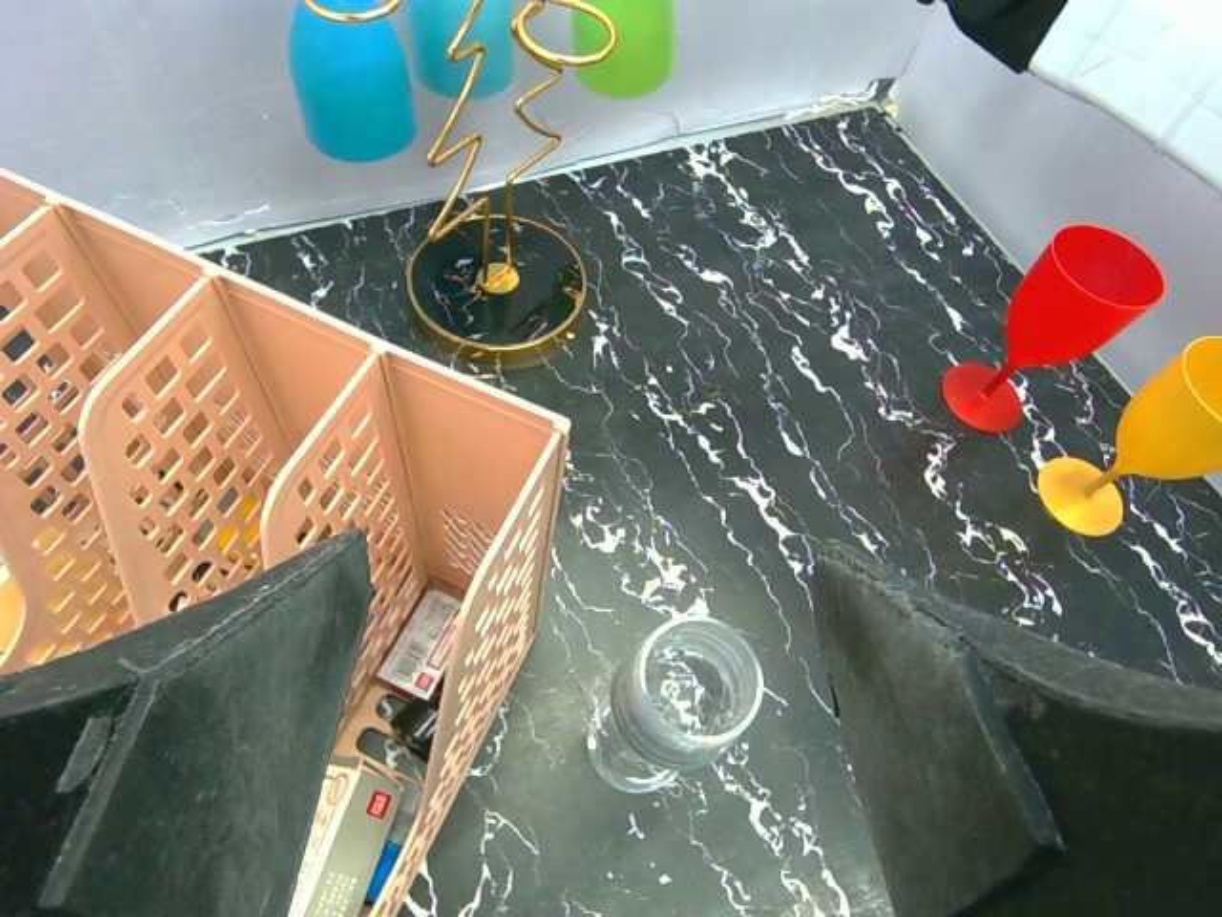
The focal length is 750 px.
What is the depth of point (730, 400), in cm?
64.1
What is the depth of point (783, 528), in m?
0.587
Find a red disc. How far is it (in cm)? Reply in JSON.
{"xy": [995, 411], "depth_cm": 66.6}
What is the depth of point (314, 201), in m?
0.689
